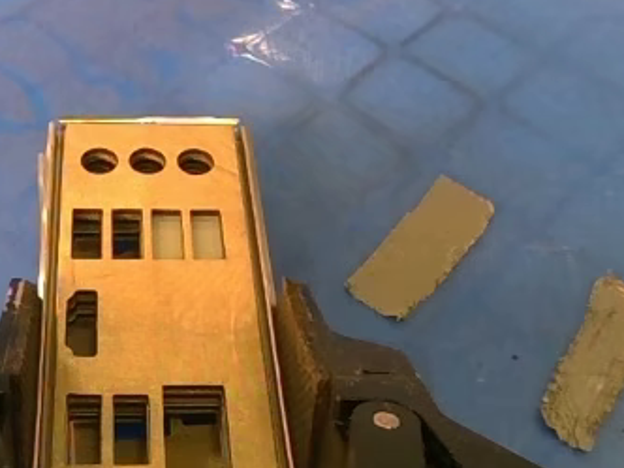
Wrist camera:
1. please estimate depth for the spot at pixel x=358, y=47
I need it in metres.
0.261 m
2. What depth would a depth sensor at the camera report for the spot at pixel x=499, y=324, in metres?
0.198 m
3. Okay, the spot at pixel x=608, y=145 versus the spot at pixel x=185, y=367: which one's closer to the camera?
the spot at pixel x=185, y=367
4. Can you tell how far the spot at pixel x=17, y=260 is from the camera, in metres?
0.190 m
5. Which object lies further away from the lens, the spot at pixel x=185, y=38 or the spot at pixel x=173, y=425?
the spot at pixel x=185, y=38
6. How much is the distance from the spot at pixel x=17, y=260 to the spot at pixel x=358, y=47, in metres?
0.125 m
